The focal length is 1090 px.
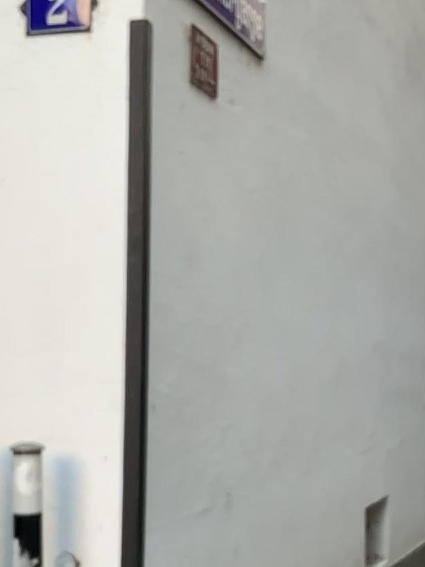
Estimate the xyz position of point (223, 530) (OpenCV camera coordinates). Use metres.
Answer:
(0.03, 0.84, 3.66)

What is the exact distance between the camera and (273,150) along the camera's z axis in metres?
4.24

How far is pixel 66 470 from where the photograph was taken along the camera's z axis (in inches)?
121

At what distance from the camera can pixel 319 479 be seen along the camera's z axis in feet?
15.8

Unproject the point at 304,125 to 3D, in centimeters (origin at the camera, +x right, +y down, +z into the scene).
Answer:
(39, -66, 464)

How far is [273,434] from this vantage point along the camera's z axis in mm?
4195

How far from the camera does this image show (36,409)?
10.2 feet

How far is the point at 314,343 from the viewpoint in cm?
475

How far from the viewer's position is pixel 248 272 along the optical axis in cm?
395

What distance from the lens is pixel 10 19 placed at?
10.7ft

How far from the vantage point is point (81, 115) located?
314 cm

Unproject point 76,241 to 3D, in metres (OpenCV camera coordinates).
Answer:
(-0.38, -0.11, 3.11)
